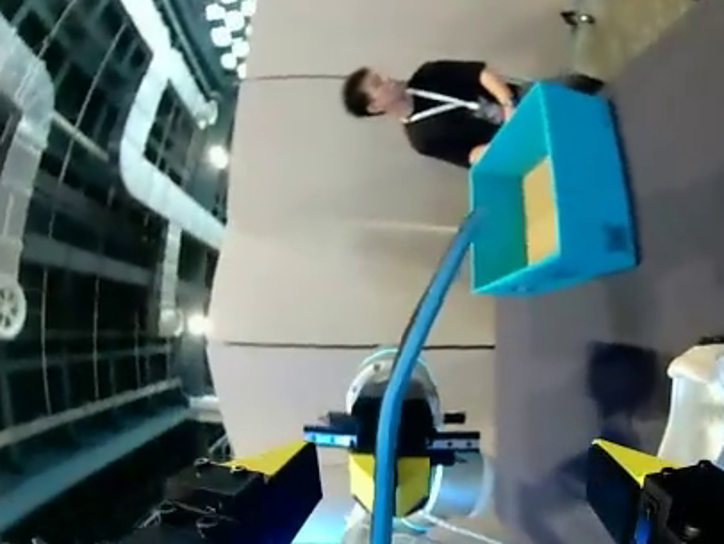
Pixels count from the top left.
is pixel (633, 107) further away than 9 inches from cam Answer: Yes.
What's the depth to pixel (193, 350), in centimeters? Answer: ~589.7 centimeters.
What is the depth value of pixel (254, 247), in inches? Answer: ~75.4 inches.
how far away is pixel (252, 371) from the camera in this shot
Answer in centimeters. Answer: ~174.4 centimeters.
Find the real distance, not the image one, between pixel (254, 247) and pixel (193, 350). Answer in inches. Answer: ~190.2 inches.
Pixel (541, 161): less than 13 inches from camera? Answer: No.
